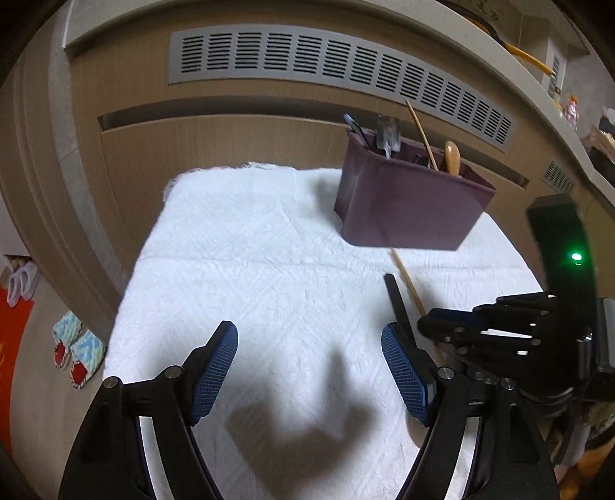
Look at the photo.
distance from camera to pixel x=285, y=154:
32.2 cm.
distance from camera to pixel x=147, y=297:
16.6 cm.
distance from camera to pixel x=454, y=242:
27.1 cm.
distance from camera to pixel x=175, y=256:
20.1 cm.
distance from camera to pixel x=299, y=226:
25.9 cm.
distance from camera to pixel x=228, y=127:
27.8 cm.
